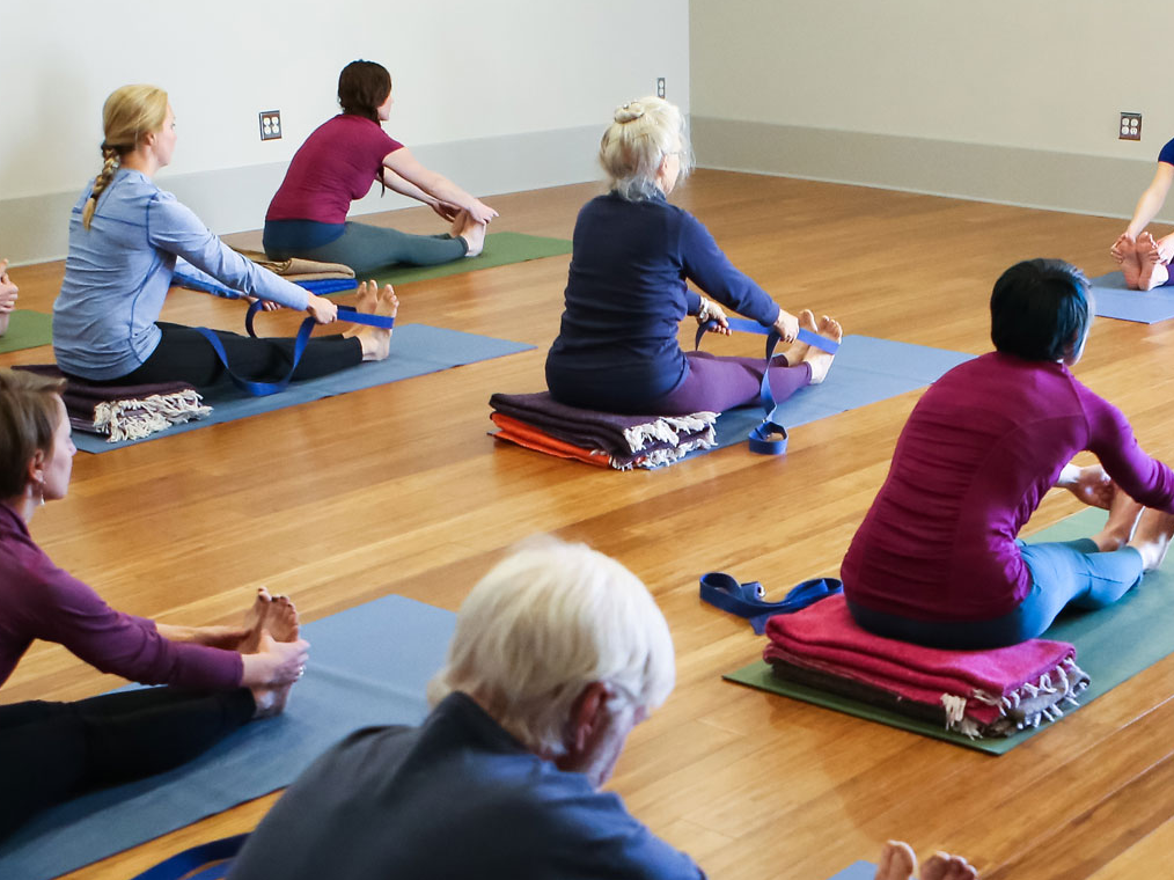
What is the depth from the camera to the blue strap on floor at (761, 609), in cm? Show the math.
Edges: (699, 584), (842, 591)
Actual size parallel to the image plane: about 28.7 cm
Size in pixels = sqrt((842 - 699)^2 + (591 - 584)^2) = 143 px
Focal length: about 1670 px
Depth = focal length * actual size / size in pixels = 1670 * 28.7 / 143 = 335.2 cm
